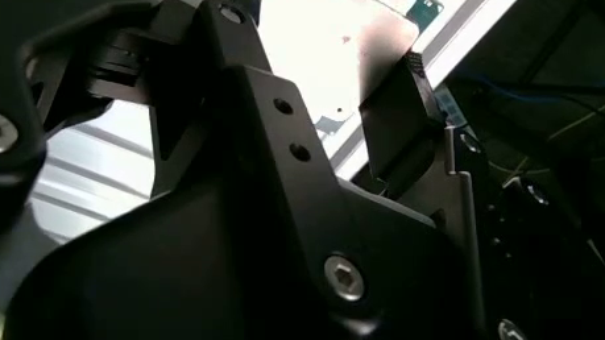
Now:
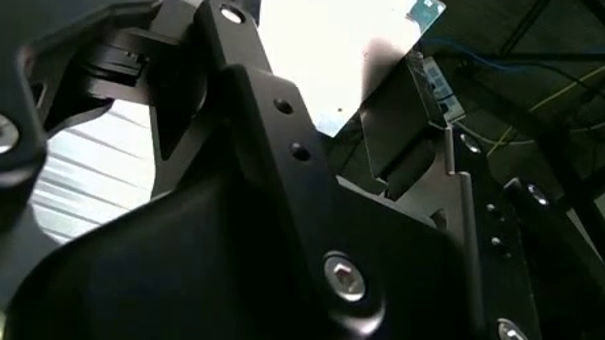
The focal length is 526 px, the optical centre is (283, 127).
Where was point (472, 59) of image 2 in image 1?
[488, 87]
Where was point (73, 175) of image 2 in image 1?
hidden
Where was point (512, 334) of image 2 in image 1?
on the gripper
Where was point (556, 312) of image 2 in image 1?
on the gripper
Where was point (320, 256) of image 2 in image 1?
on the gripper
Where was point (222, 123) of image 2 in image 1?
on the gripper
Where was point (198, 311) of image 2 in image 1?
on the gripper
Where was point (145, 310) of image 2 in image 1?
on the gripper
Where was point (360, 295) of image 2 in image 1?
on the gripper
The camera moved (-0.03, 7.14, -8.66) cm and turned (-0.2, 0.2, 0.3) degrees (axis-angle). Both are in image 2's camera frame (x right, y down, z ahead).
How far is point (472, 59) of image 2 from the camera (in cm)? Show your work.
In image 1: (488, 87)
Lens distortion: small
Corrected for the turn = (488, 87) rotated by (0.2, -0.2, -0.3) degrees = (486, 84)
Parallax in y = 84 − 59 = 25 px
Pixels from centre = 84 − 127 = -43 px
Depth = (focal length × move down − pixels from centre × move ahead) ÷ parallax = (526 × 7.14 − (-43) × (-8.66)) ÷ 25 = (3755.64 − 372.38) ÷ 25 = 3383.26 ÷ 25 = 135.3 cm
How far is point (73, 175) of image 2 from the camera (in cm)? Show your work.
In image 1: hidden, so can't triangulate
Estimated depth ≈ 51.7 cm
